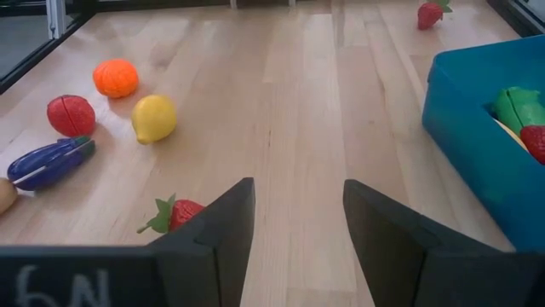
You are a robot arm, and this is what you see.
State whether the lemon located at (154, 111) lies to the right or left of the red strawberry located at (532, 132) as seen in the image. left
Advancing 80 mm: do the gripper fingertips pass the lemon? No.
